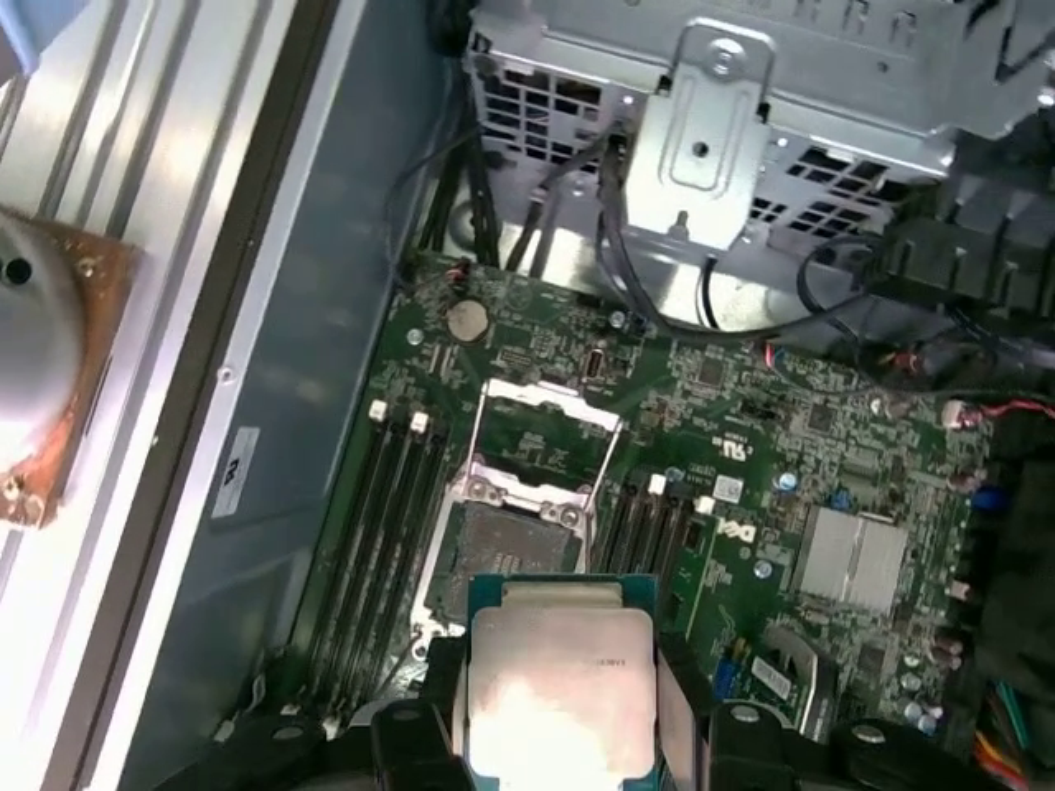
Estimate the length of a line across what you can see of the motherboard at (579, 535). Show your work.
Actual span ≈ 30.4 cm
Opposite edges: (341, 469), (947, 639)
Span in the image = √((947 - 341)² + (639 - 469)²) = 629 px
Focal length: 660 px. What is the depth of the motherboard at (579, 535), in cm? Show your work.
Depth = focal length × actual span / span in the image = 660 × 30.4 / 629 = 31.9 cm
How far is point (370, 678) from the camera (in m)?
0.31
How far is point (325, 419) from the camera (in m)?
0.29
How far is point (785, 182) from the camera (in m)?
0.29
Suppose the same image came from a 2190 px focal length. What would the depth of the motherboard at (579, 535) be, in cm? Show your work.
Depth = focal length × actual span / span in the image = 2190 × 30.4 / 629 = 105.8 cm
